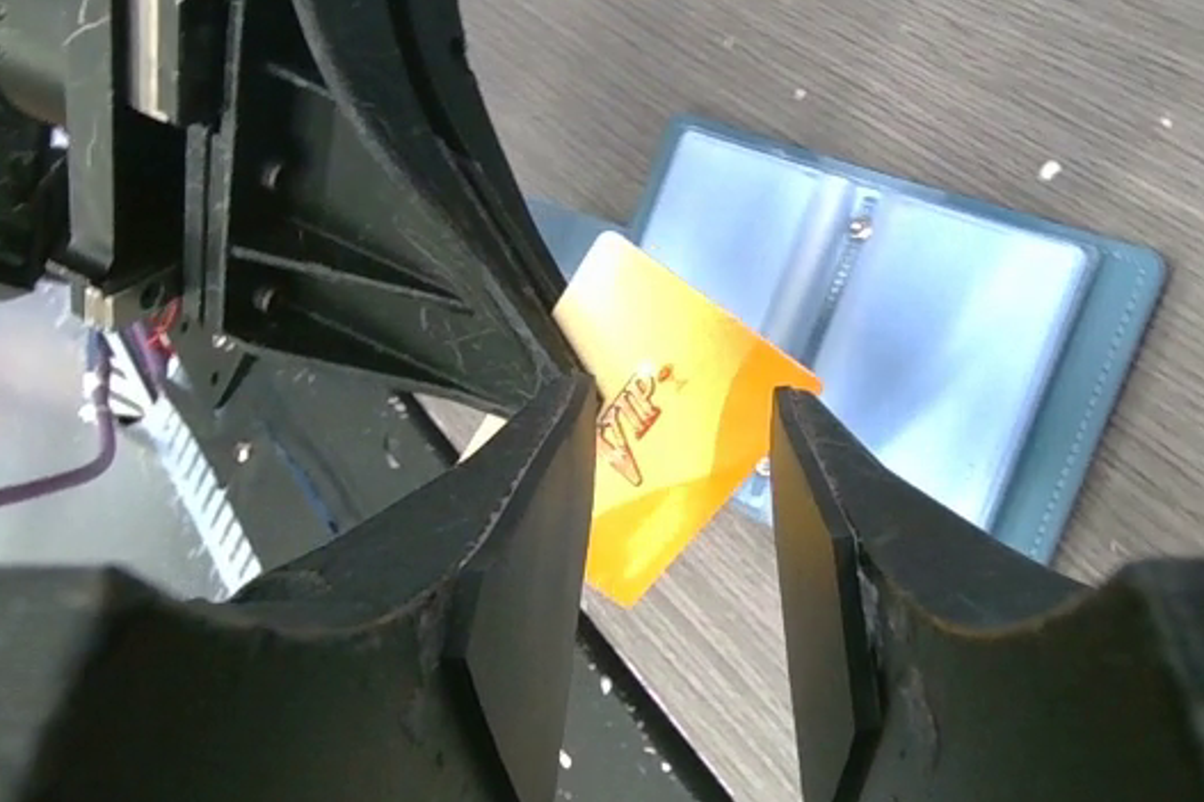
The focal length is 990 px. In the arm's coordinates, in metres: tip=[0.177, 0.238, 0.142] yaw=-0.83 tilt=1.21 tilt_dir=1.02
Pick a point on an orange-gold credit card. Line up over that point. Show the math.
Orange-gold credit card: pixel (691, 375)
Where the gripper would land: (954, 450)
Offset right in the picture ~ -0.026 m
Offset up in the picture ~ 0.012 m
Picture right, in the arm's axes = (cos(yaw), sin(yaw)) = (cos(-0.83), sin(-0.83)) = (0.675, -0.738)
Picture up, in the arm's axes = (-sin(yaw), cos(yaw)) = (0.738, 0.675)
Move = offset right * picture right + offset up * picture up = -0.026 * (0.675, -0.738) + 0.012 * (0.738, 0.675) = (-0.009, 0.027) m
New position = tip + move = (0.177, 0.238) + (-0.009, 0.027) = (0.168, 0.265) m
Length of the move = sqrt((-0.009)**2 + 0.027**2) = 0.028 m
Lined up before moving (within 0.02 m)? 0.028 >= 0.02, so no
